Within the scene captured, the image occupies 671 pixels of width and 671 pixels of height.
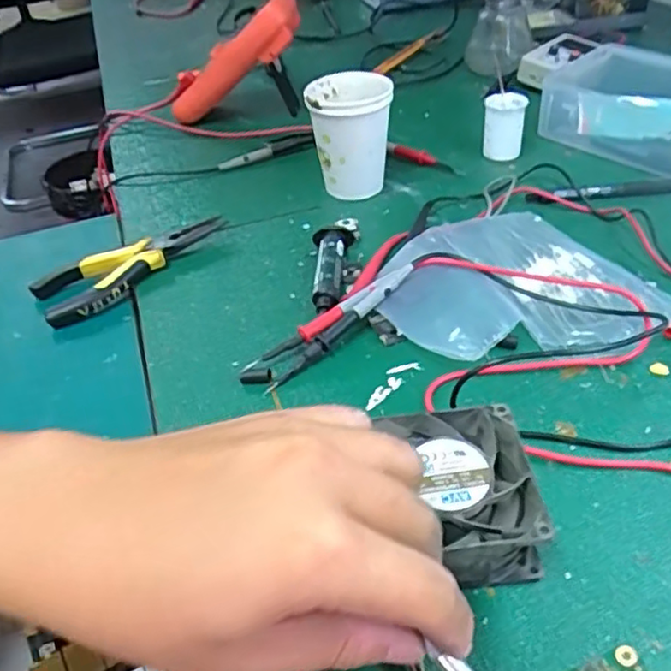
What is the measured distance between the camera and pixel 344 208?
57.7 centimetres

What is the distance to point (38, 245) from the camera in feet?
1.907

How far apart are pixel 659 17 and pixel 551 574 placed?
820mm

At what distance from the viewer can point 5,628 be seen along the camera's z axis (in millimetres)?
890

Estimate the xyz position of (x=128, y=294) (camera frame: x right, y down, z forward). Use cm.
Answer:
(-15.9, -3.1, 50.7)

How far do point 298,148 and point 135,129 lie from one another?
8.15 inches

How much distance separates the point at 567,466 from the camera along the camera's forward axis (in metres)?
0.361

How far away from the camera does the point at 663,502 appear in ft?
1.109

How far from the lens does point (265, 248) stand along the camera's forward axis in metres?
0.543

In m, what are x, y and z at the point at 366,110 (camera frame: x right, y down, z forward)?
(0.025, -0.183, 0.539)

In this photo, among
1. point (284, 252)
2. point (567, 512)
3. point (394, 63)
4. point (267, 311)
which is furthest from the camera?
point (394, 63)

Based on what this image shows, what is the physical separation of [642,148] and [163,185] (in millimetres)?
449

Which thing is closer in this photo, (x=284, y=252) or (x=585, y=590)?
(x=585, y=590)

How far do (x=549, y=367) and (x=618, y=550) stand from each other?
0.125 metres

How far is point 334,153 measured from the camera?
56.0 centimetres

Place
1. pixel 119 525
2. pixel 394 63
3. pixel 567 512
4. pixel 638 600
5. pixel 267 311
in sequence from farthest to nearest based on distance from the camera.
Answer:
pixel 394 63 > pixel 267 311 > pixel 567 512 > pixel 638 600 > pixel 119 525

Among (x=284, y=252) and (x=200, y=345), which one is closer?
(x=200, y=345)

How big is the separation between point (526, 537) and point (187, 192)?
0.469 m

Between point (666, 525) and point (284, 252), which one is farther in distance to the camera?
point (284, 252)

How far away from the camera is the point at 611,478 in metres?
0.353

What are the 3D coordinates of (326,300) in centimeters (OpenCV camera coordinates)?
(-0.6, -2.4, 46.3)

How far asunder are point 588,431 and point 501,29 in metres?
0.575

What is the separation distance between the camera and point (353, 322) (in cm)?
44.7
